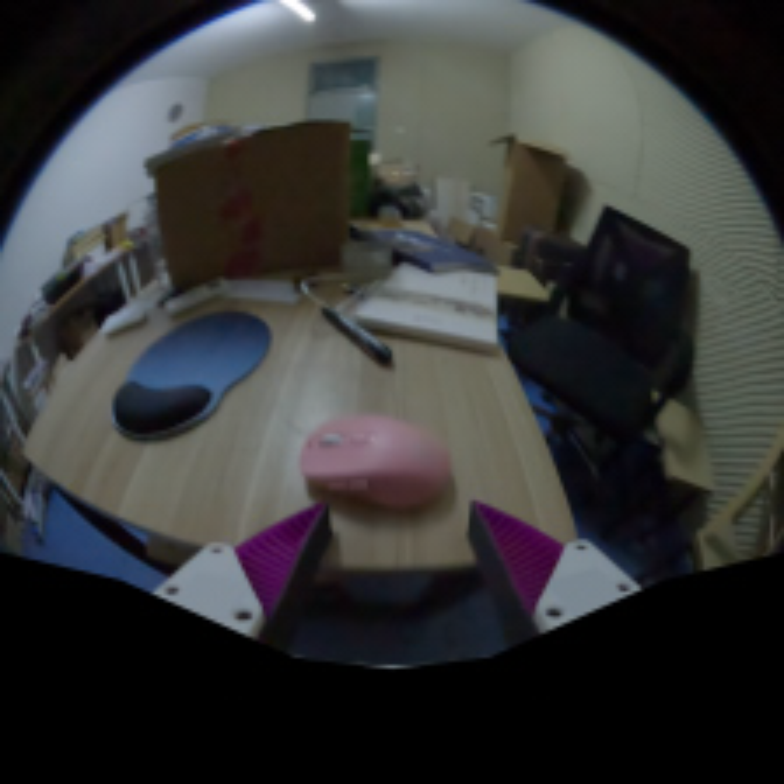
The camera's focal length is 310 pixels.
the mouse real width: 6.0cm
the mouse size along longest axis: 10.5cm
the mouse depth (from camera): 19.4cm
